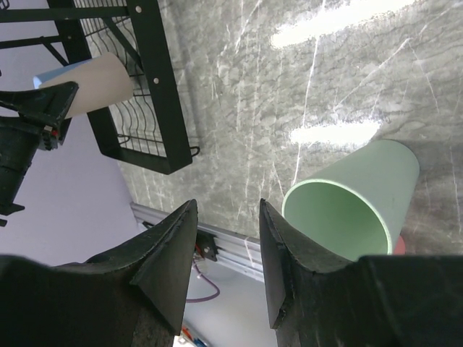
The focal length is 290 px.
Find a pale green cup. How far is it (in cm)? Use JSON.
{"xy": [351, 207], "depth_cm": 28.1}
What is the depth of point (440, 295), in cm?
3.1
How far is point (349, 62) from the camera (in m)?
0.278
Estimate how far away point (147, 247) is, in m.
0.085
